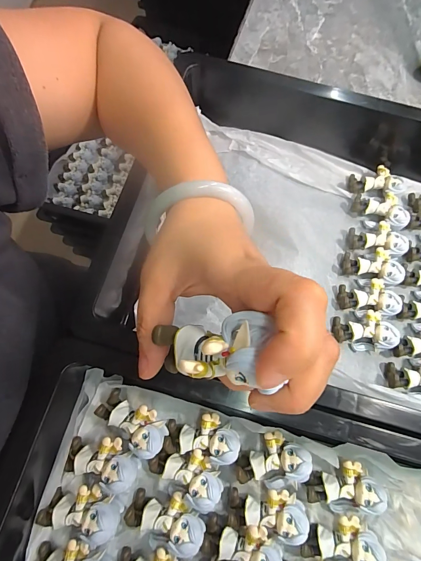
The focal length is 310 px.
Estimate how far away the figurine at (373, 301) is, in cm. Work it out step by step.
Endpoints: (335, 296), (402, 305)
Actual size ≈ 7.2 cm
Size in the image = √((402 - 335)² + (305 - 296)²) = 68 px
Depth = focal length · actual size / size in the image = 310 · 7.2 / 68 = 32.8 cm
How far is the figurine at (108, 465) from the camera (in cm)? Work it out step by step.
Endpoints: (71, 464), (140, 464)
Actual size ≈ 5.7 cm
Size in the image = 140 - 71 = 69 px
Depth = focal length · actual size / size in the image = 310 · 5.7 / 69 = 25.6 cm
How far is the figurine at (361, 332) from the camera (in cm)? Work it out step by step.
Endpoints: (331, 330), (400, 337)
Actual size ≈ 7.3 cm
Size in the image = √((400 - 331)² + (337 - 330)²) = 69 px
Depth = focal length · actual size / size in the image = 310 · 7.3 / 69 = 32.8 cm
